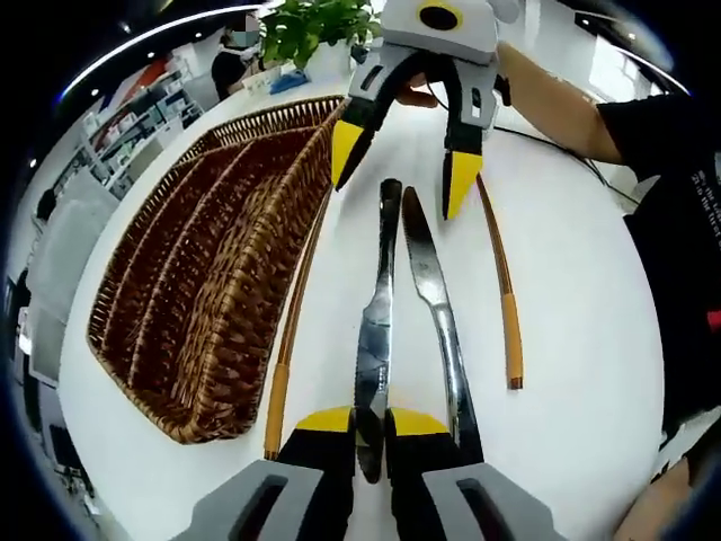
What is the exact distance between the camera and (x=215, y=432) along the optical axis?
8.7cm

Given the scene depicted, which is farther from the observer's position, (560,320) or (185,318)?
(185,318)

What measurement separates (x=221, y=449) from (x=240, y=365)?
74mm

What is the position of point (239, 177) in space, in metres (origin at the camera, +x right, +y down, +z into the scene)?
(-0.129, -0.111, 0.184)

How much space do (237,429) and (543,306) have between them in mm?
210

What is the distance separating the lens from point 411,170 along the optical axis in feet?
0.663

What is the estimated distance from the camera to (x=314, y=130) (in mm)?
176

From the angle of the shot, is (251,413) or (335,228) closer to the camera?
(251,413)

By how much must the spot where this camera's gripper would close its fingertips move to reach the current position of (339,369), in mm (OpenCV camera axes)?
(-17, -6, 7)

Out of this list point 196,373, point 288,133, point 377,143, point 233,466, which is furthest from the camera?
point 377,143

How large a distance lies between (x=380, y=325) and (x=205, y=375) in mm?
100

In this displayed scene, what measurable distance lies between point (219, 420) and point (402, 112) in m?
0.398

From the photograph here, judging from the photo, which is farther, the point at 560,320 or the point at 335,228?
the point at 335,228

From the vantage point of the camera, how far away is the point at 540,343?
0.122m

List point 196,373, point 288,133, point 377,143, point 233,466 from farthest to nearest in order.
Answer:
point 377,143 → point 288,133 → point 196,373 → point 233,466

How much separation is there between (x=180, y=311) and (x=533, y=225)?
0.970 feet

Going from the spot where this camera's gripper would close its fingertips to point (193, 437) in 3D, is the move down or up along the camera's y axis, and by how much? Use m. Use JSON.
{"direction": "down", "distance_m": 0.019}

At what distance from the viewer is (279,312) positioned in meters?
0.148

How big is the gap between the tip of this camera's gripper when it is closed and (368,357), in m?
0.015

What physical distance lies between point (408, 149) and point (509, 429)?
26.4 cm

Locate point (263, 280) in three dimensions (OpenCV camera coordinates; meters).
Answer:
(-0.063, -0.007, 0.126)

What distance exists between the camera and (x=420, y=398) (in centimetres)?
11.7

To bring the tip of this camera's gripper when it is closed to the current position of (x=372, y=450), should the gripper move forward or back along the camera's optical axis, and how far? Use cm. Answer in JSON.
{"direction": "back", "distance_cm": 2.6}

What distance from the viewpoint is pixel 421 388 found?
0.394 ft

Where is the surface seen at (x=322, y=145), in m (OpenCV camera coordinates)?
(-0.043, -0.124, 0.171)

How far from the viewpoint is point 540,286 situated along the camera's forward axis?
0.454 ft

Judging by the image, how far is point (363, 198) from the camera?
190 millimetres
